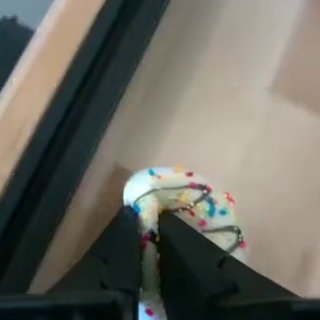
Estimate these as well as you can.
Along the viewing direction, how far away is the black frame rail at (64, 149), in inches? Close to 4.7 inches.
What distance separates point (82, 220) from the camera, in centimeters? It's about 13.2 centimeters away.
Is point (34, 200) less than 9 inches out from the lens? yes
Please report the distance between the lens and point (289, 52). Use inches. I'd estimate 6.4 inches.
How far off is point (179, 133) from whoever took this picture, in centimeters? Close to 14.5 centimeters.
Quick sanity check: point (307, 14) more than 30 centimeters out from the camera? no
